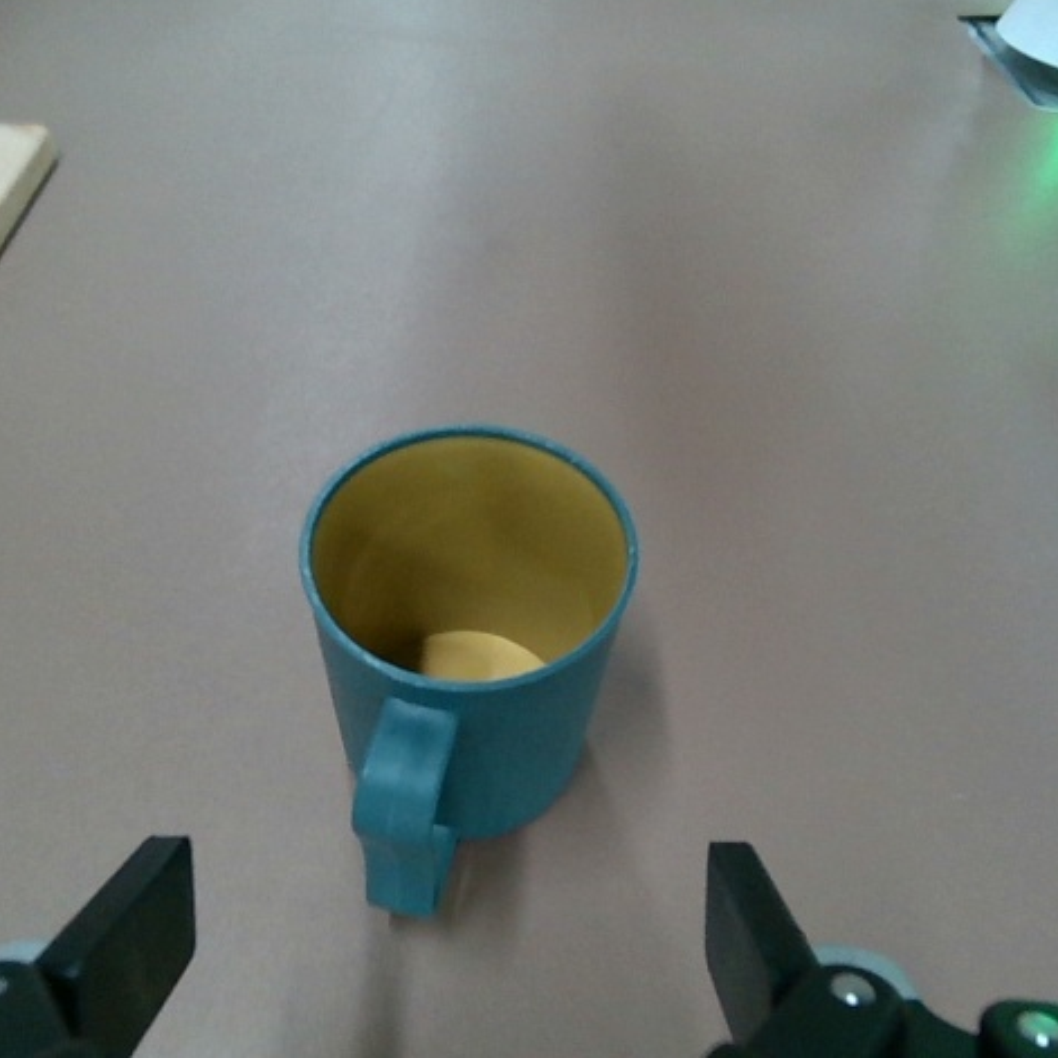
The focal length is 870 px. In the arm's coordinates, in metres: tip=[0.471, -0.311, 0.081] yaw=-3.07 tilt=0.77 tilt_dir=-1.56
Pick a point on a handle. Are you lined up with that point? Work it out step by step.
Handle: at (407, 845)
Where the gripper would land if lowered vertically: (453, 970)
Error right in the picture ≈ -0.010 m
Error up in the picture ≈ 0.010 m
Picture right, in the arm's axes = (cos(yaw), sin(yaw)) = (cos(-3.07), sin(-3.07)) = (-0.997, -0.072)
Picture up, in the arm's axes = (-sin(yaw), cos(yaw)) = (0.072, -0.997)
Move = error right × picture right + error up × picture up = -0.010 × (-0.997, -0.072) + 0.010 × (0.072, -0.997) = (0.011, -0.009) m
New position = tip + move = (0.471, -0.311) + (0.011, -0.009) = (0.482, -0.320) m
Length of the move = √(0.011² + (-0.009)²) = 0.014 m
Lined up (within 0.02 m)? 0.014 < 0.02, so yes
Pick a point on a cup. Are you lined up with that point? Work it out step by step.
Cup: at (468, 551)
Where the gripper would land if lowered vertically: (453, 970)
Error right in the picture ≈ 0.001 m
Error up in the picture ≈ 0.103 m
Picture right, in the arm's axes = (cos(yaw), sin(yaw)) = (cos(-3.07), sin(-3.07)) = (-0.997, -0.072)
Picture up, in the arm's axes = (-sin(yaw), cos(yaw)) = (0.072, -0.997)
Move = error right × picture right + error up × picture up = 0.001 × (-0.997, -0.072) + 0.103 × (0.072, -0.997) = (0.006, -0.103) m
New position = tip + move = (0.471, -0.311) + (0.006, -0.103) = (0.477, -0.414) m
Length of the move = √(0.006² + (-0.103)²) = 0.103 m
Lined up (within 0.02 m)? 0.103 ≥ 0.02, so no
